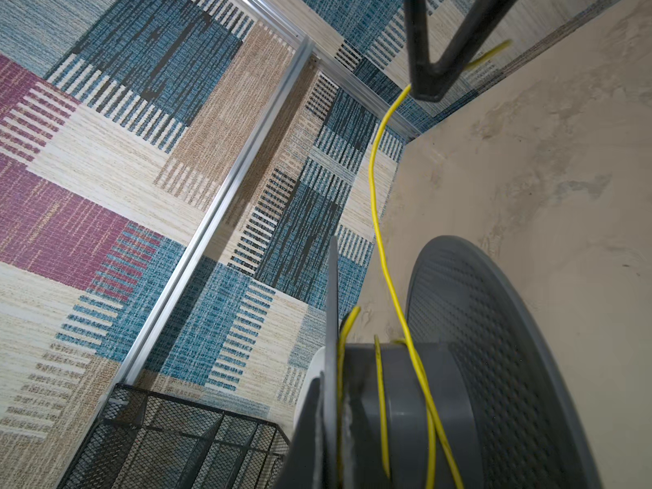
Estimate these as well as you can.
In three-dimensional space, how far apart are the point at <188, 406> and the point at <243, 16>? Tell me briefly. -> Roughly 32.6 in.
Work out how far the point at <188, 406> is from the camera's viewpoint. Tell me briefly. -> The camera is 21.3 in from the point at <188, 406>.
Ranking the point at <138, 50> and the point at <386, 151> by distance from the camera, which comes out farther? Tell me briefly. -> Farther: the point at <386, 151>
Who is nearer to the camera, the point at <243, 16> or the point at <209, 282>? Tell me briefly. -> That's the point at <209, 282>.
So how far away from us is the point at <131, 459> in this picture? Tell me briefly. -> The depth is 19.6 in.
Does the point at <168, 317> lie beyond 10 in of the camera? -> yes
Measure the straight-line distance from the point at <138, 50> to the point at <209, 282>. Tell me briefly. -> I get 18.2 in.
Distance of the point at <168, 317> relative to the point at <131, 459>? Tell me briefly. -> roughly 8.9 in
